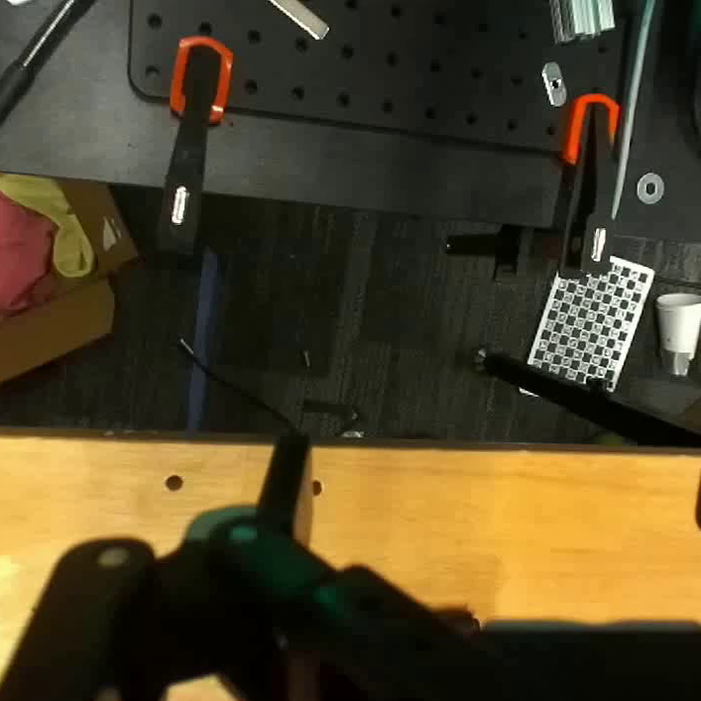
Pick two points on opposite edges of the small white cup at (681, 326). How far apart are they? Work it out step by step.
Physical size ~ 17.8 cm
Opposite edges: (681, 293), (681, 375)
Apparent size = 375 - 293 = 82 px
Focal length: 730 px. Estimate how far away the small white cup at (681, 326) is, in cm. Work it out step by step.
Depth = focal length * physical size / apparent size = 730 * 17.8 / 82 = 158.5 cm
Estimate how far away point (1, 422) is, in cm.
126.5
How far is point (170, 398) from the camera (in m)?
1.32
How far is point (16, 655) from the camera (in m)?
0.09
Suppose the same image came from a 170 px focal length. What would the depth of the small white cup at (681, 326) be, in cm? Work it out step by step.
Depth = focal length * physical size / apparent size = 170 * 17.8 / 82 = 36.9 cm
